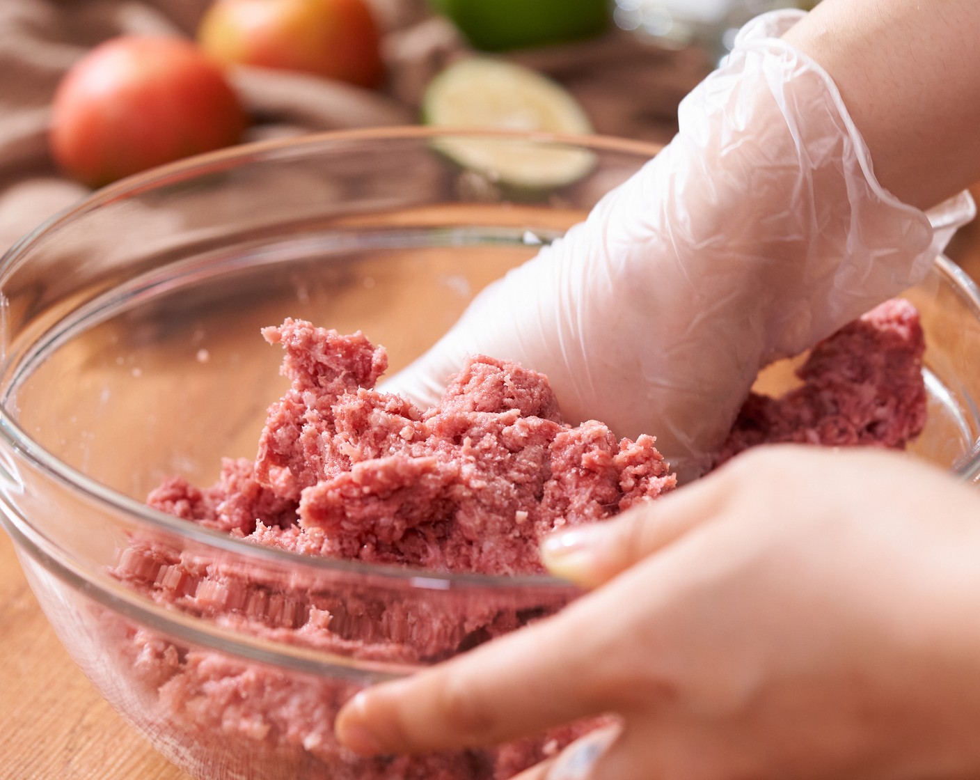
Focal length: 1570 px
Q: What's the length of the vector from the red tomato @ (x=141, y=109) to the transparent plastic glove @ (x=705, y=257)? I need it in inches. Just the number.
A: 12.1
Q: From the camera's viewpoint, is the red tomato @ (x=141, y=109) closer in than the spot at pixel (x=585, y=44)?
A: Yes.
Q: Which is more close to camera, the spot at pixel (x=135, y=292) or the transparent plastic glove?
A: transparent plastic glove
